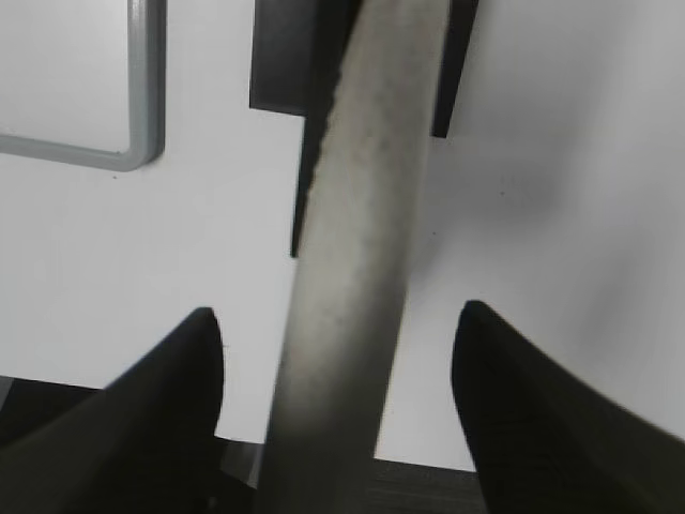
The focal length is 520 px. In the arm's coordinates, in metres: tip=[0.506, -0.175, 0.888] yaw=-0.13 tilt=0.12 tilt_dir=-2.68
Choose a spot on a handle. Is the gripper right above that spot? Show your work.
Handle: at (363, 194)
Going straight down, the gripper lands at: (339, 347)
Error right in the picture ≈ 0.006 m
Error up in the picture ≈ 0.050 m
Picture right, in the arm's axes = (cos(yaw), sin(yaw)) = (cos(-0.13), sin(-0.13)) = (0.992, -0.130)
Picture up, in the arm's axes = (-sin(yaw), cos(yaw)) = (0.130, 0.992)
Move = error right × picture right + error up × picture up = 0.006 × (0.992, -0.130) + 0.050 × (0.130, 0.992) = (0.012, 0.049) m
New position = tip + move = (0.506, -0.175) + (0.012, 0.049) = (0.518, -0.126) m
Length of the move = √(0.012² + 0.049²) = 0.050 m
Lined up (within 0.02 m)? 0.050 ≥ 0.02, so no
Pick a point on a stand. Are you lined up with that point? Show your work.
Stand: at (282, 54)
Going straight down, the gripper lands at: (339, 347)
Error right in the picture ≈ -0.029 m
Error up in the picture ≈ 0.048 m
Picture right, in the arm's axes = (cos(yaw), sin(yaw)) = (cos(-0.13), sin(-0.13)) = (0.992, -0.130)
Picture up, in the arm's axes = (-sin(yaw), cos(yaw)) = (0.130, 0.992)
Move = error right × picture right + error up × picture up = -0.029 × (0.992, -0.130) + 0.048 × (0.130, 0.992) = (-0.023, 0.051) m
New position = tip + move = (0.506, -0.175) + (-0.023, 0.051) = (0.483, -0.124) m
Length of the move = √((-0.023)² + 0.051²) = 0.056 m
Lined up (within 0.02 m)? 0.056 ≥ 0.02, so no
